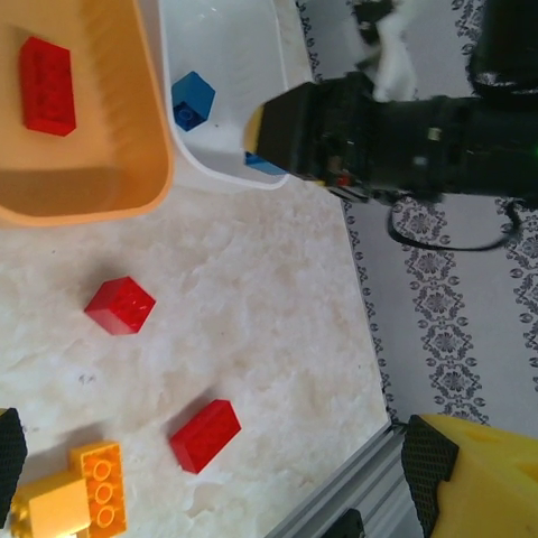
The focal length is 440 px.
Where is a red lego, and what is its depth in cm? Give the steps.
Pixel: (46, 81)
Edge pixels: (43, 41), (50, 132)
Apparent size = sqrt((50 - 43)^2 + (132 - 41)^2) = 91 px
Real size: about 6.7 cm
Depth = focal length * real size / apparent size = 440 * 6.7 / 91 = 32.4 cm
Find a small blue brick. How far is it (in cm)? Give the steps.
Pixel: (193, 95)
Edge pixels: (177, 81), (205, 120)
Apparent size = sqrt((205 - 177)^2 + (120 - 81)^2) = 48 px
Real size: about 4.6 cm
Depth = focal length * real size / apparent size = 440 * 4.6 / 48 = 42.2 cm
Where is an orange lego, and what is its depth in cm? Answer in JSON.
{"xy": [96, 462], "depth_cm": 31.2}
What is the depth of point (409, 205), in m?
0.650
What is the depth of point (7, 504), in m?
0.088
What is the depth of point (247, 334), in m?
0.466
